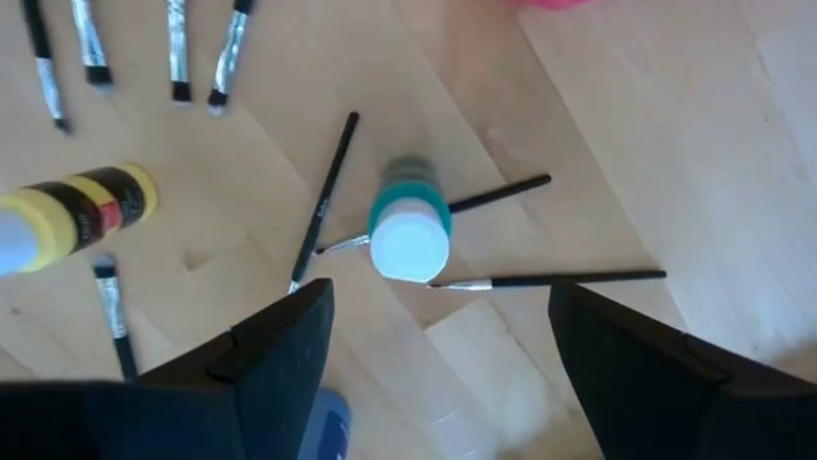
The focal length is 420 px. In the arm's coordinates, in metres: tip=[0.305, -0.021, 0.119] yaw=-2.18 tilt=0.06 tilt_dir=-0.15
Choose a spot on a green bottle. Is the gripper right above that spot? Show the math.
Green bottle: at (409, 235)
Where the gripper would land: (439, 250)
Error right in the picture ≈ -0.011 m
Error up in the picture ≈ 0.006 m
Picture right, in the arm's axes = (cos(yaw), sin(yaw)) = (cos(-2.18), sin(-2.18)) = (-0.572, -0.820)
Picture up, in the arm's axes = (-sin(yaw), cos(yaw)) = (0.820, -0.572)
Move = error right * picture right + error up * picture up = -0.011 * (-0.572, -0.820) + 0.006 * (0.820, -0.572) = (0.011, 0.006) m
Target = tip + move = (0.305, -0.021) + (0.011, 0.006) = (0.316, -0.015) m
Length of the move = sqrt(0.011^2 + 0.006^2) = 0.013 m
Lined up (within 0.02 m)? 0.013 < 0.02, so yes
